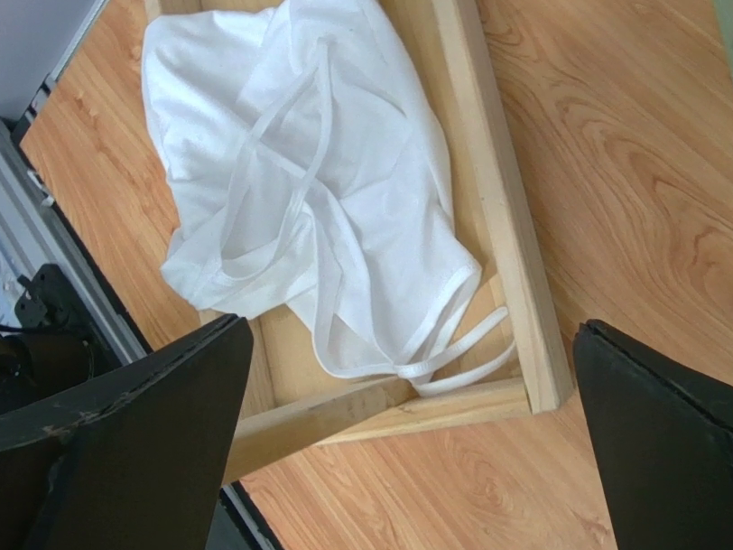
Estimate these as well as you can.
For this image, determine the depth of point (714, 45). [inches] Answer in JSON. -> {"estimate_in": 12.3}
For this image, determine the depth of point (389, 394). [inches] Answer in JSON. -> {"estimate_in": 13.8}
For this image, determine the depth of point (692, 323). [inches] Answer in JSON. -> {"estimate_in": 12.6}
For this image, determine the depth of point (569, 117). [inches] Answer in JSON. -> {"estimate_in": 13.9}
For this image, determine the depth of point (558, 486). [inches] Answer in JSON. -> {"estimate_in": 14.1}
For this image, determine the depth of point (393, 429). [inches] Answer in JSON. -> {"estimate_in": 13.9}
